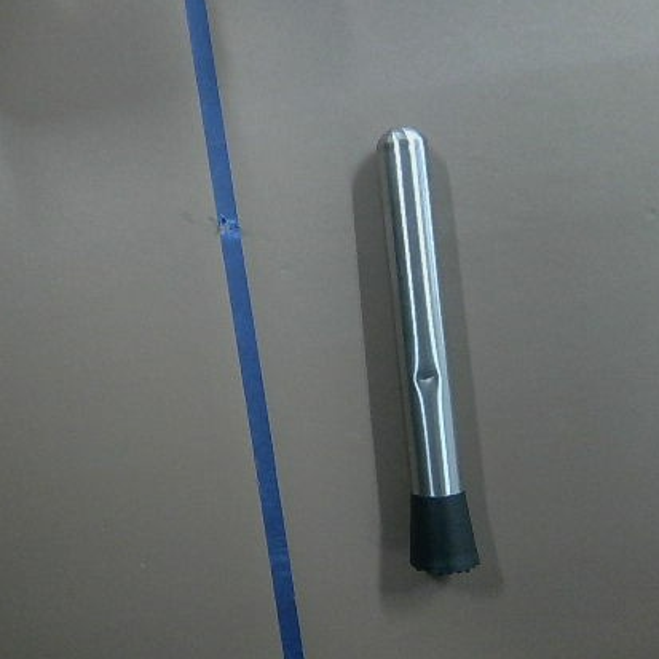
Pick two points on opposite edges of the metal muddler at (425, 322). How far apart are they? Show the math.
Real size ≈ 20.6 cm
Endpoints: (411, 130), (445, 574)
Size in the image = √((445 - 411)² + (574 - 130)²) = 445 px
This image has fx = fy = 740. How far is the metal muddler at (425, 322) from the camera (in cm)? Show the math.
Distance = focal length · real size / size in the image = 740 · 20.6 / 445 = 34.3 cm
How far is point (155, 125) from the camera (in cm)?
36.1
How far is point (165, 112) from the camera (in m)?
0.36
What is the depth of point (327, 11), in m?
0.36
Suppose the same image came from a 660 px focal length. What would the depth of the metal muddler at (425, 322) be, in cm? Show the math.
Distance = focal length · real size / size in the image = 660 · 20.6 / 445 = 30.6 cm
